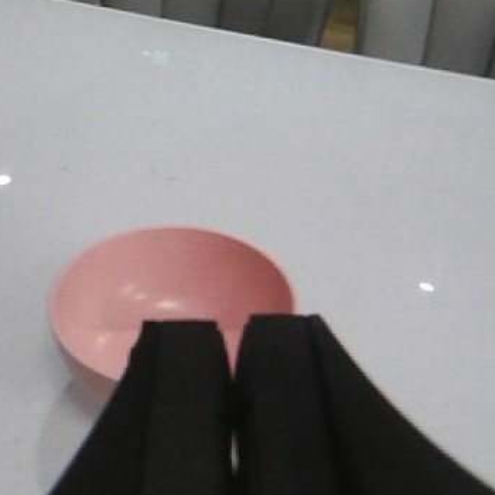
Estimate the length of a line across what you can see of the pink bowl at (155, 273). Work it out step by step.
Real size ≈ 13.0 cm
Opposite edges: (55, 330), (281, 272)
Size in the image = √((281 − 55)² + (330 − 272)²) = 233 px
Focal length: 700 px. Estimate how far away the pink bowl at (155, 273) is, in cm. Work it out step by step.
Depth = focal length × real size / size in the image = 700 × 13.0 / 233 = 39.1 cm
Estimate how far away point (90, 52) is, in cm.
84.4
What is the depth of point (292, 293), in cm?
38.8
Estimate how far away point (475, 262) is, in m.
0.529
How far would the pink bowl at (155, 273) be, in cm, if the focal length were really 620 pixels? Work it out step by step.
Depth = focal length × real size / size in the image = 620 × 13.0 / 233 = 34.6 cm
